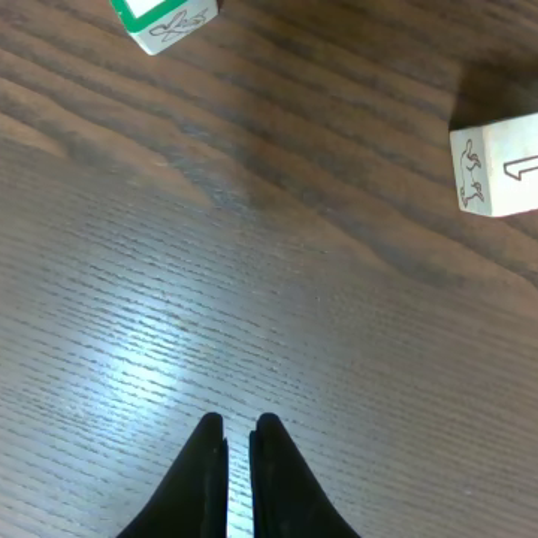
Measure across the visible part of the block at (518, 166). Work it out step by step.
Real size: about 2.9 cm
Edges: (509, 120), (528, 209)
Size in pixels = sqrt((528 - 509)^2 + (209 - 120)^2) = 91 px
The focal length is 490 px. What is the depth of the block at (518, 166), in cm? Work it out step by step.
Depth = focal length * real size / size in pixels = 490 * 2.9 / 91 = 15.6 cm
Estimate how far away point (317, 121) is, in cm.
18.2
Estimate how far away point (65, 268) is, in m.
0.198
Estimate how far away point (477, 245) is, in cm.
19.0
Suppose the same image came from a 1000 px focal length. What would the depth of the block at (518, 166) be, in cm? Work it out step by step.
Depth = focal length * real size / size in pixels = 1000 * 2.9 / 91 = 31.9 cm
